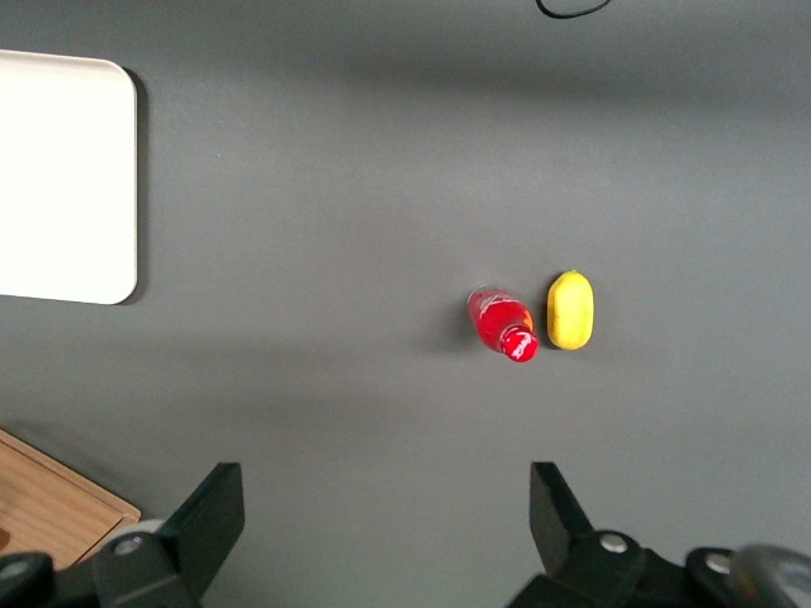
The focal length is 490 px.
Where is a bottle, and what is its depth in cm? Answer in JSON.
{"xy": [502, 319], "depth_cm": 42.2}
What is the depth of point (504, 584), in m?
0.620
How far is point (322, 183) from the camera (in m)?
0.543
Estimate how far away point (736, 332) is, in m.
0.565
